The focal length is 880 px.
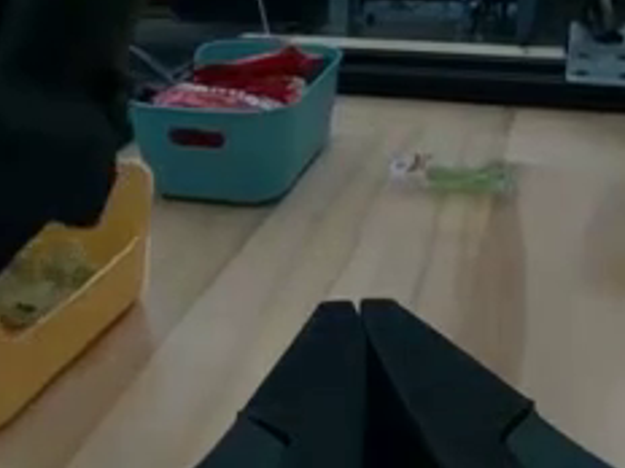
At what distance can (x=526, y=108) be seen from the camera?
2.121 ft

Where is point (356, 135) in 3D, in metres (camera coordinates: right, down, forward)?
(0.029, -0.068, 0.597)

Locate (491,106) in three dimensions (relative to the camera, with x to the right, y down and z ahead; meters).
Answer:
(0.131, -0.095, 0.648)

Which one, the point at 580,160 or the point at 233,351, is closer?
the point at 233,351

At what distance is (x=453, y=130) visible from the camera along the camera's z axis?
1.989ft

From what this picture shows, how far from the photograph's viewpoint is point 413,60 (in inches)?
27.82

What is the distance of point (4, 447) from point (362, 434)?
0.27 m

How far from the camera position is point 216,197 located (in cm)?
49.3

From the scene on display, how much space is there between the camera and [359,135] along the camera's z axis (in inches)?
23.51

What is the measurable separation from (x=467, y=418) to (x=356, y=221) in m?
0.40

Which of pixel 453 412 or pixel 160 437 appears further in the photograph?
pixel 160 437

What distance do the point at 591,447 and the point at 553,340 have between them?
0.07 m

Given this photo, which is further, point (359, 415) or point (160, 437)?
point (160, 437)

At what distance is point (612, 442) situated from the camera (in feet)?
1.02

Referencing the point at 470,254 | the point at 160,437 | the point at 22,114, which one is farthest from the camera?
the point at 470,254

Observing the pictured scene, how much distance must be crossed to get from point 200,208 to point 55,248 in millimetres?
112

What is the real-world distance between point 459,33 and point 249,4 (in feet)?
3.16

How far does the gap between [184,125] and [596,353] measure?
0.797 feet

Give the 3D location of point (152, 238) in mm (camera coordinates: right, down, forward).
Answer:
(-85, 2, 458)

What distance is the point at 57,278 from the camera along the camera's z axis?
38.0 centimetres

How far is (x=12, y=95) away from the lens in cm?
23.6

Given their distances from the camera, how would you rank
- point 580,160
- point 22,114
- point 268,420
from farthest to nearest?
point 580,160
point 22,114
point 268,420

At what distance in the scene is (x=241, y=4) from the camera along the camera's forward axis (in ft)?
9.48
